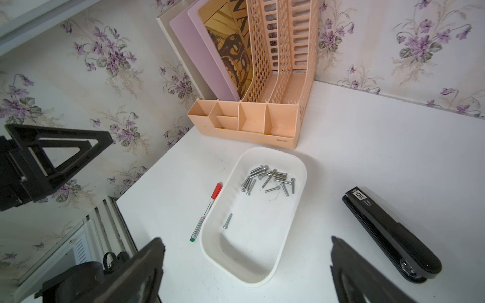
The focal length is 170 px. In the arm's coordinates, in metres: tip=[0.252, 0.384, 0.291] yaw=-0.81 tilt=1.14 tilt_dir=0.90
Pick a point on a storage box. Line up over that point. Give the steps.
Storage box: pixel (258, 244)
Where the gripper would land: (286, 279)
Gap right in the picture: about -0.050 m
Gap up in the picture: about 0.057 m
Picture right, in the arm's axes = (cos(yaw), sin(yaw)) = (cos(-0.81), sin(-0.81)) = (0.689, -0.724)
Picture up, in the arm's axes = (-sin(yaw), cos(yaw)) = (0.724, 0.689)
Move = gap right * picture right + gap up * picture up = -0.050 * (0.689, -0.724) + 0.057 * (0.724, 0.689) = (0.007, 0.075) m
Goal = tip + move = (0.252, 0.384) + (0.007, 0.075) = (0.259, 0.459) m
Distance to move = sqrt(0.007^2 + 0.075^2) = 0.075 m
Lined up already (within 0.02 m)? 0.075 >= 0.02, so no
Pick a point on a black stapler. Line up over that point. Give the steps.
Black stapler: pixel (388, 233)
Where the gripper would land: (286, 279)
Gap right in the picture: about 0.169 m
Gap up in the picture: about 0.053 m
Picture right, in the arm's axes = (cos(yaw), sin(yaw)) = (cos(-0.81), sin(-0.81)) = (0.689, -0.724)
Picture up, in the arm's axes = (-sin(yaw), cos(yaw)) = (0.724, 0.689)
Move = gap right * picture right + gap up * picture up = 0.169 * (0.689, -0.724) + 0.053 * (0.724, 0.689) = (0.155, -0.086) m
Goal = tip + move = (0.252, 0.384) + (0.155, -0.086) = (0.407, 0.298) m
Distance to move = sqrt(0.155^2 + (-0.086)^2) = 0.177 m
Lined up already (within 0.02 m)? 0.177 >= 0.02, so no
